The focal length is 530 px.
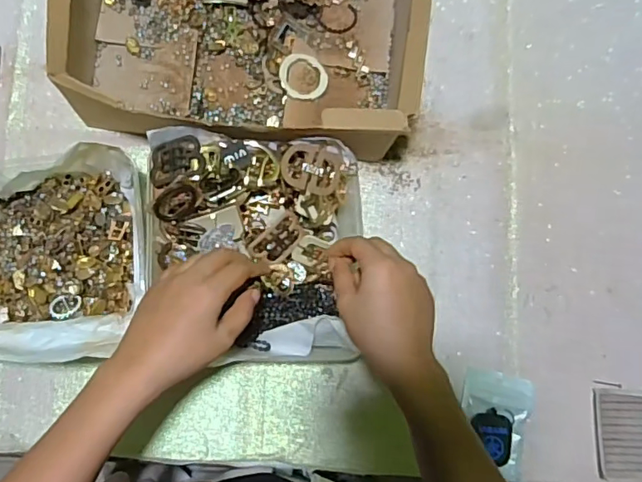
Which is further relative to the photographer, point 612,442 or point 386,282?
point 612,442

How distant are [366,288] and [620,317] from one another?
0.31 m

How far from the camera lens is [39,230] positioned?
18.74 inches

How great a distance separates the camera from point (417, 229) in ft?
1.85

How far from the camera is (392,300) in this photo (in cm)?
39.4

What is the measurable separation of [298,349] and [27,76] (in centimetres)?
40.1

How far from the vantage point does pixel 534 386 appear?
55.3 cm

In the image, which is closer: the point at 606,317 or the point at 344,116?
the point at 344,116

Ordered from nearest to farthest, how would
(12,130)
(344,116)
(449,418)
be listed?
(449,418)
(344,116)
(12,130)

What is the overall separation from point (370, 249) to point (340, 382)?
178mm

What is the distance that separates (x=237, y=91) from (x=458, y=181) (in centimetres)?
25.0

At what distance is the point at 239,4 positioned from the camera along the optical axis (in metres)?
0.56

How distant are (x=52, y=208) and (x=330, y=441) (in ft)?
1.15

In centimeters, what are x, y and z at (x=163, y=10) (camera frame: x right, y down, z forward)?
(-16.8, -24.4, 54.9)

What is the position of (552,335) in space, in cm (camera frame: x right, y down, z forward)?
(23.0, 9.5, 56.4)

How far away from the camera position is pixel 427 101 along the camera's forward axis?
0.58 metres

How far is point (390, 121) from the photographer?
459mm

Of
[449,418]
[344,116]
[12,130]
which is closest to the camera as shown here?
[449,418]

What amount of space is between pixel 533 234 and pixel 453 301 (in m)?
0.11

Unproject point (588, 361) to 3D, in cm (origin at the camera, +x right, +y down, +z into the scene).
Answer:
(26.4, 12.0, 56.5)

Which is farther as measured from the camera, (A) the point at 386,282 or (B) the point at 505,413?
(B) the point at 505,413

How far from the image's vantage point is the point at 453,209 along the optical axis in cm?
56.7

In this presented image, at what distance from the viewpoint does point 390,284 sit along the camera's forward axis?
15.63 inches
